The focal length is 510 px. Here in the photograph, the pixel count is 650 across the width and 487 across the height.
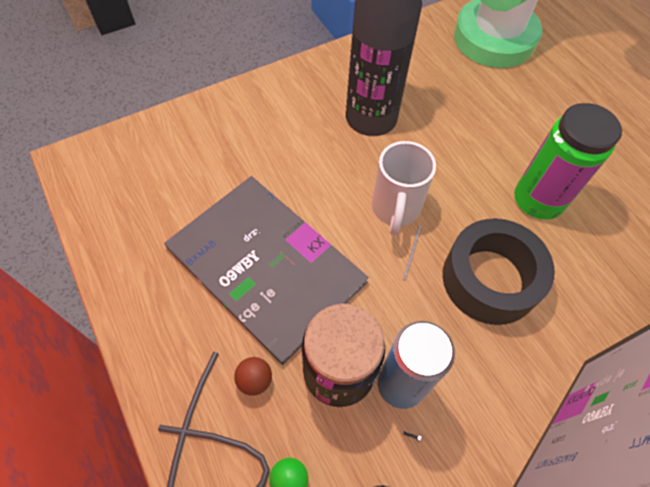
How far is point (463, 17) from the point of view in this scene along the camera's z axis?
2.585ft

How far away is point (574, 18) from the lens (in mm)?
846

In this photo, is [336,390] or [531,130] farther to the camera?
[531,130]

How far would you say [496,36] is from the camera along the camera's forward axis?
766 mm

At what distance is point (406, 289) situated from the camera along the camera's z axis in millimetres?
607

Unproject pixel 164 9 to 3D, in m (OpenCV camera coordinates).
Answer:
(-0.690, -1.004, 2.182)

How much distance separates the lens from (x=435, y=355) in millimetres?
433

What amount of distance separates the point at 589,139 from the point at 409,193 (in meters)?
0.193

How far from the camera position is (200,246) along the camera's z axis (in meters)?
0.612

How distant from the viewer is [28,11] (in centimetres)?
215.6

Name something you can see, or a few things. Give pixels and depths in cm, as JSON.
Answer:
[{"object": "mug", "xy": [405, 170], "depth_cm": 64.5}, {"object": "can", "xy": [415, 363], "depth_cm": 42.9}, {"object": "ball", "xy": [288, 474], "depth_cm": 47.4}]

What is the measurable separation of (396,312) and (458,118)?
319 mm

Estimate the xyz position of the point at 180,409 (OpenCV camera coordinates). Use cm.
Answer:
(-15.2, 17.5, 53.6)

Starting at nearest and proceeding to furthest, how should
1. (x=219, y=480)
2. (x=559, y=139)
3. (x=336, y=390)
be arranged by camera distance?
(x=336, y=390) < (x=219, y=480) < (x=559, y=139)

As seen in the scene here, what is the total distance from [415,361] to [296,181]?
0.329 metres

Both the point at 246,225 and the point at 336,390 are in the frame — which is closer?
the point at 336,390

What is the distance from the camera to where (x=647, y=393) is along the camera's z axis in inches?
11.22

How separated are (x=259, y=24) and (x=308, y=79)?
1562mm
